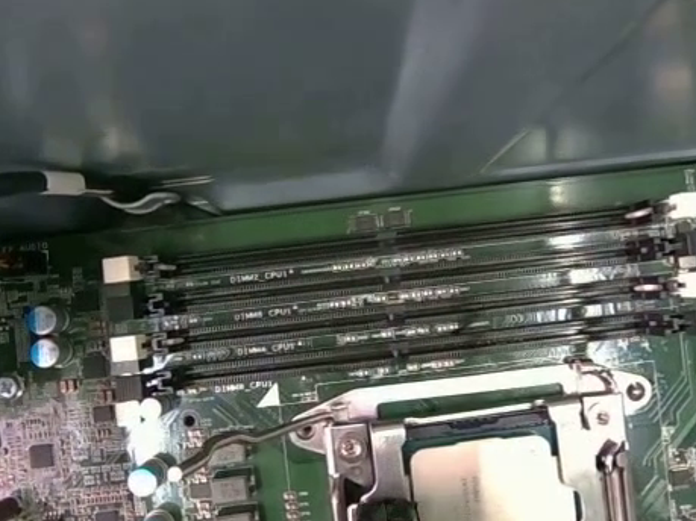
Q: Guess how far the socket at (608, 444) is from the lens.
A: Somewhere near 16.3 cm.
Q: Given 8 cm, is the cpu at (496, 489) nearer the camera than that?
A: No.
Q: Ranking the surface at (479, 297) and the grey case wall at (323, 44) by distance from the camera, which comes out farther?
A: Probably the surface at (479, 297).
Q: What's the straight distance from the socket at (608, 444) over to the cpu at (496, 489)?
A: Straight line: 3.4 cm.
